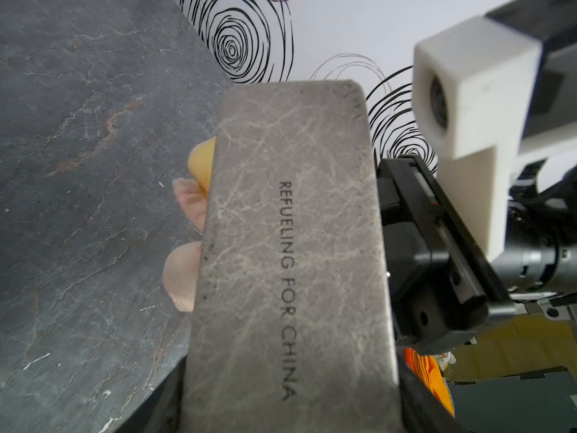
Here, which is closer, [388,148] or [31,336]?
[31,336]

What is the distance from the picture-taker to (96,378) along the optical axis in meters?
0.21

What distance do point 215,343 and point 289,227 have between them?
0.04 m

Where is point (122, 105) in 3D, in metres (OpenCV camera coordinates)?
(-0.232, -0.145, 0.342)

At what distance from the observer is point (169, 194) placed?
33.6 centimetres

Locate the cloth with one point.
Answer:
[185,271]

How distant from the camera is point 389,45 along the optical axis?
1.606 ft

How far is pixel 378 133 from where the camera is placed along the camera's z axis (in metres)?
0.57

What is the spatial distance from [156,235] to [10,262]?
119 mm

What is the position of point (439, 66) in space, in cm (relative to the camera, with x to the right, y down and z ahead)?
(4.6, -4.3, 7.3)

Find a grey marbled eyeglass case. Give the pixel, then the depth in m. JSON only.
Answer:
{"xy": [293, 262], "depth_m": 0.086}

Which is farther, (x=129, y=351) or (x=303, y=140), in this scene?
(x=129, y=351)

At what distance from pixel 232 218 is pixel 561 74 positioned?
0.342ft

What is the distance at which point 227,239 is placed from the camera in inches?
3.56

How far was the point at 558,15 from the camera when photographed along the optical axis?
0.06 metres

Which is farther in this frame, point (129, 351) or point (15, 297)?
point (129, 351)

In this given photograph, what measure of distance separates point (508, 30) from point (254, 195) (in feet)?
0.30

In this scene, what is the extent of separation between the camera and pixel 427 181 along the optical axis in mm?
141

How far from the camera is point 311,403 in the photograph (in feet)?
0.23
